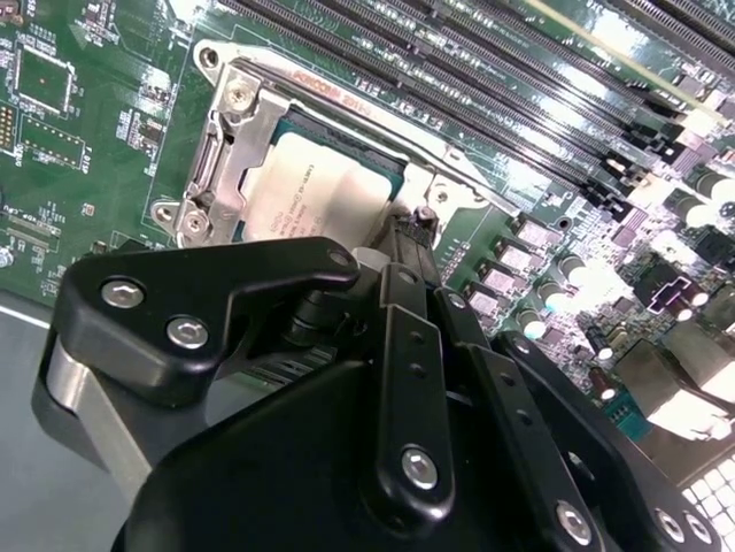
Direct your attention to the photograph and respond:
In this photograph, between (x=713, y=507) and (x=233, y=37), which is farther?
(x=713, y=507)

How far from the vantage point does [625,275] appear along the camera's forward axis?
16.5 centimetres

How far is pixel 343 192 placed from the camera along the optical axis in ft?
0.476

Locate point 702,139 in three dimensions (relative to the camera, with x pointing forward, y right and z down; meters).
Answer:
(0.122, 0.091, -0.036)

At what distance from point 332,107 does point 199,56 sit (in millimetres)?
42

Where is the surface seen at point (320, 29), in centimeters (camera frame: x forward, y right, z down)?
(12.7, -1.3, -6.8)

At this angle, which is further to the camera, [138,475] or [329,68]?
[329,68]

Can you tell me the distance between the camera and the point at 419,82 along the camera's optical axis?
13.3 cm

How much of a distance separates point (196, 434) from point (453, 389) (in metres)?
0.055

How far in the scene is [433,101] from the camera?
0.445ft

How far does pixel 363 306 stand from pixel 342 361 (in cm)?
2.6

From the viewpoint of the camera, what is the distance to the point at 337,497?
0.207ft

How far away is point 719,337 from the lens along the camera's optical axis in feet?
0.522

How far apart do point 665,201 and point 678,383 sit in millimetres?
63

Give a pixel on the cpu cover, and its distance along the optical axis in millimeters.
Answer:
(229,147), 141 millimeters

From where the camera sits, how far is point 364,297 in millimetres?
116

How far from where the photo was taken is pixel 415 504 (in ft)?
0.197

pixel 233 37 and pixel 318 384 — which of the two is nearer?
pixel 318 384
